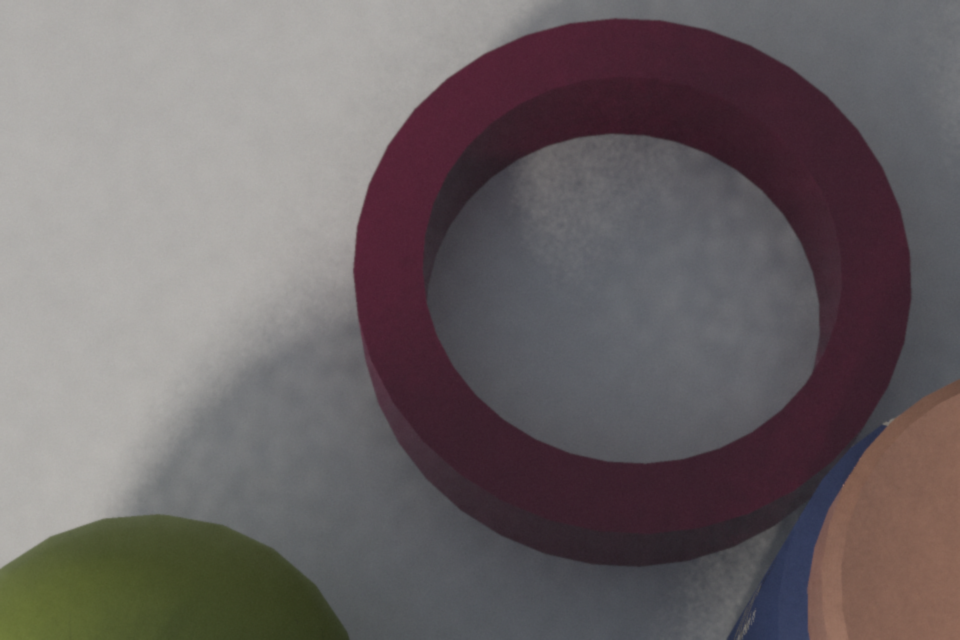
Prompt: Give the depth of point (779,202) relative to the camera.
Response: The range from the camera to point (779,202) is 36.8 centimeters.

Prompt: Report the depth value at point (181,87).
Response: From the lens, point (181,87) is about 38.1 centimeters away.

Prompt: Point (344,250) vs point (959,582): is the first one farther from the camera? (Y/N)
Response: Y

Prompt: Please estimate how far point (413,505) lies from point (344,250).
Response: Measured point to point, point (413,505) and point (344,250) are 5.3 centimeters apart.

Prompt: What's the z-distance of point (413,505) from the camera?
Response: In camera coordinates, point (413,505) has a depth of 34.9 centimeters.

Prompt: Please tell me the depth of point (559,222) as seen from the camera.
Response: The camera depth at point (559,222) is 37.0 centimeters.

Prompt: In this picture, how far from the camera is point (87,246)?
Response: The distance between the lens and point (87,246) is 36.8 centimeters.

